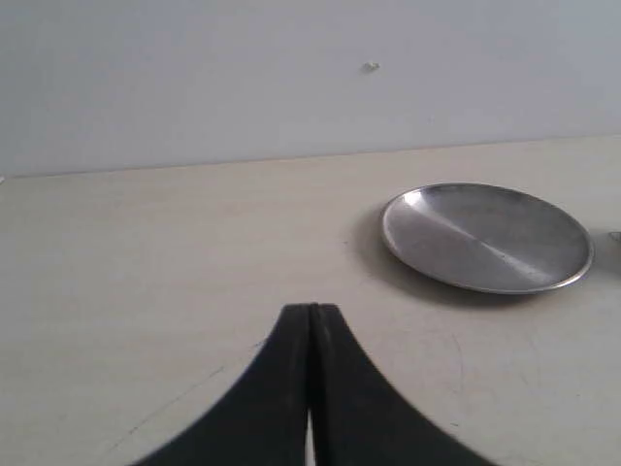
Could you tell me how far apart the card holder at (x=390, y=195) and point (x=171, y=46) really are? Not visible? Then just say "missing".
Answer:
missing
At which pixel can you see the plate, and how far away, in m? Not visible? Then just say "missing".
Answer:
(x=573, y=272), 0.427 metres
